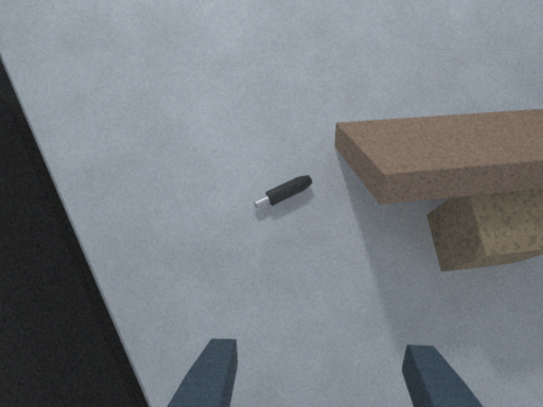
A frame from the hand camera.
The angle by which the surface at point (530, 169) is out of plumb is 40°.
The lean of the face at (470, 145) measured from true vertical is 50°.
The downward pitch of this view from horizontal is 68°.
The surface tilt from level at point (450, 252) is 90°.
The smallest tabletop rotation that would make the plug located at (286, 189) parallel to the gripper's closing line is 31°.
